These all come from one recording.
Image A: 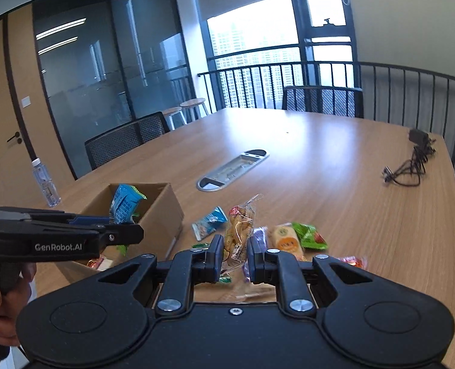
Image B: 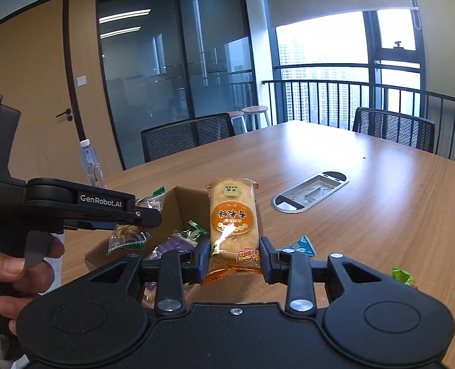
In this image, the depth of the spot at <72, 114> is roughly 1594 millimetres.
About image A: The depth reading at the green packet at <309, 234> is 317 millimetres.
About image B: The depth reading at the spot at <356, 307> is 49 millimetres.
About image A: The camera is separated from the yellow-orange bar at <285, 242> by 317 millimetres.
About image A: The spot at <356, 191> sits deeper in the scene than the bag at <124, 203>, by 231 millimetres.
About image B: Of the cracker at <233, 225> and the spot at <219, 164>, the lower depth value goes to the cracker at <233, 225>.
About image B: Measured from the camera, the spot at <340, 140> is 829 millimetres away.
